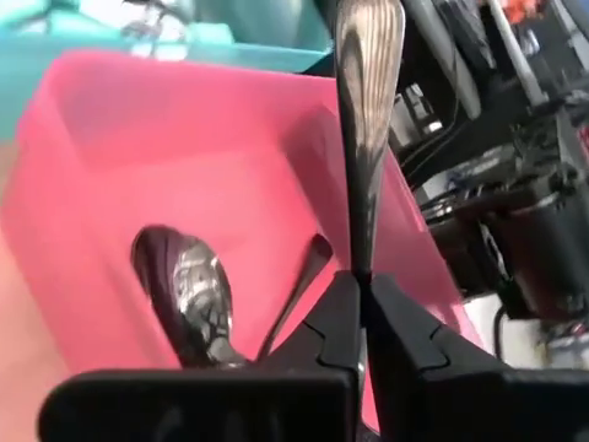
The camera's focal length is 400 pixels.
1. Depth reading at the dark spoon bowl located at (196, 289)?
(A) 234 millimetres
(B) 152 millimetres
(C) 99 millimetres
B
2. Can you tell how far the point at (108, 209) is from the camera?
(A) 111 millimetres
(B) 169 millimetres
B
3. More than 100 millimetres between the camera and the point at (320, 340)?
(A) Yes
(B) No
B
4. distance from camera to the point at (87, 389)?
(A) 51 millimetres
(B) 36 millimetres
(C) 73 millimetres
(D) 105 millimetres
B
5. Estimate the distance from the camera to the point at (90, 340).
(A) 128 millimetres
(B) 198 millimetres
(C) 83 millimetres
A
